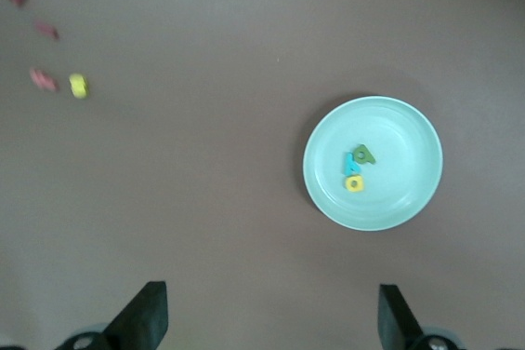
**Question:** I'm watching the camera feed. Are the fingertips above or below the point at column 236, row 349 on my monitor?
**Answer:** The fingertips appear above the point at column 236, row 349 in the image.

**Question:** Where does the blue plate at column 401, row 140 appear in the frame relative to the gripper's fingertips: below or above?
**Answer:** In the frame, the blue plate at column 401, row 140 is above the gripper's fingertips.

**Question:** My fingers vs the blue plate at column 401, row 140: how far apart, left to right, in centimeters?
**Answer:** My estimate is 16.3 cm right.

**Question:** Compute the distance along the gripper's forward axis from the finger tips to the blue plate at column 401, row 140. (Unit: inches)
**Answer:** Approximately 14.4 in.

